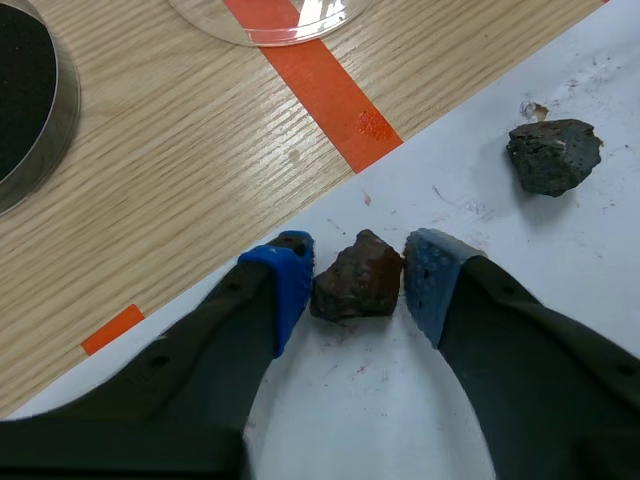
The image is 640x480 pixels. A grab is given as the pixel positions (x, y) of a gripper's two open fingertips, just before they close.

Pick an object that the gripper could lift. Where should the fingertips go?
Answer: [[524, 230], [572, 104]]

